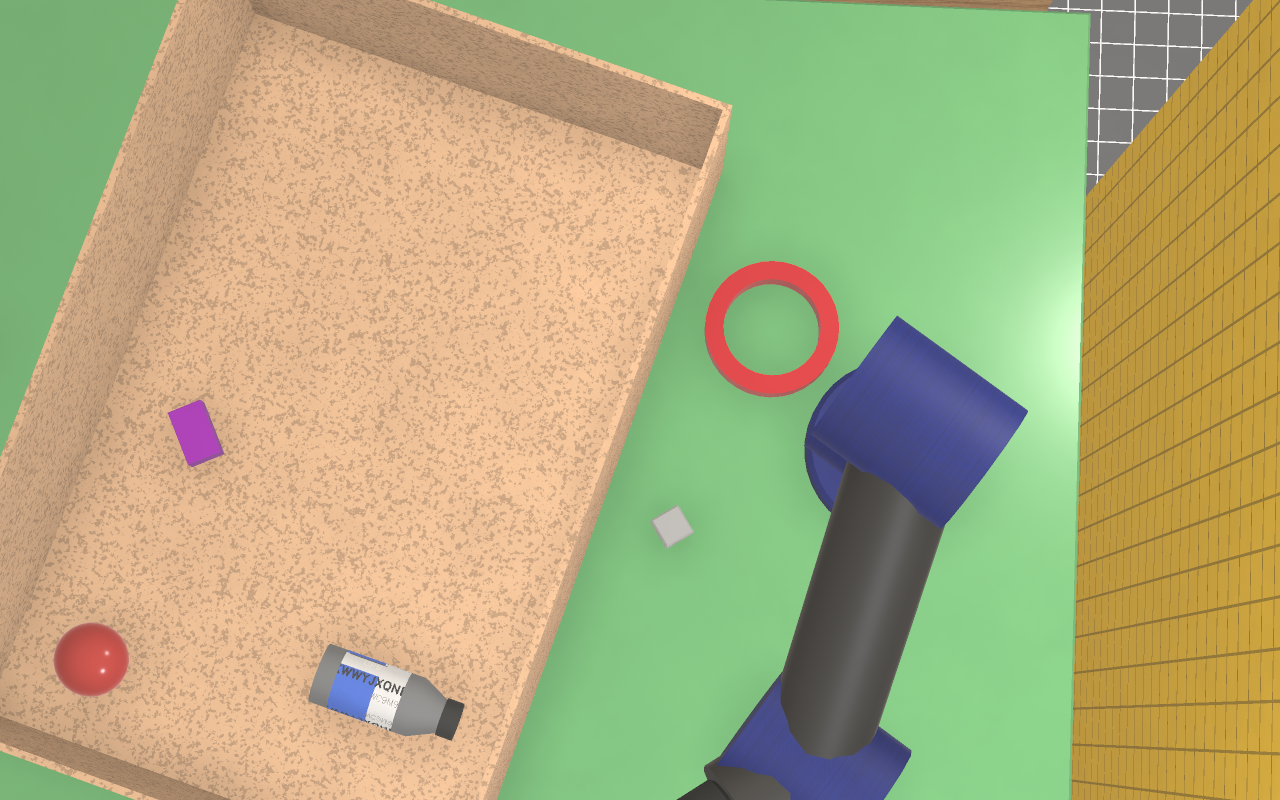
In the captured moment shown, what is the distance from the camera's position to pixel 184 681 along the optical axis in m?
2.03

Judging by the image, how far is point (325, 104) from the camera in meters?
2.08

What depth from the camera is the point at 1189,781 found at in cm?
218.1

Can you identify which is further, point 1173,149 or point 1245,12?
point 1173,149

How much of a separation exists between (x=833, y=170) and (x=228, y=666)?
0.62 m

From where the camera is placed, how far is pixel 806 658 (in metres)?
1.89

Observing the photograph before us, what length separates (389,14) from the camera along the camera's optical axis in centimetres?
193.3

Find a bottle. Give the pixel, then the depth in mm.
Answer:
(383, 695), 1979 mm

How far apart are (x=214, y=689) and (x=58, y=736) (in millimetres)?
125

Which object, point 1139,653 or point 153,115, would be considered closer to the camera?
point 153,115

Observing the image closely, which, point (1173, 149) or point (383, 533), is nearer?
point (383, 533)

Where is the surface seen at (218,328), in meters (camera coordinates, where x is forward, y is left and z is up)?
(2.061, 0.333, 0.056)

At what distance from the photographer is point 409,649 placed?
2030 mm

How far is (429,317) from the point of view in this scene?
2062 millimetres

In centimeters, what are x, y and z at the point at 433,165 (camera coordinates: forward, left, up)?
(207.7, 16.4, 18.7)

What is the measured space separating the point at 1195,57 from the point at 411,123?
114.6 centimetres

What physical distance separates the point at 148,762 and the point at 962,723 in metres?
0.63

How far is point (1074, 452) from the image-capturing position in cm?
205.3
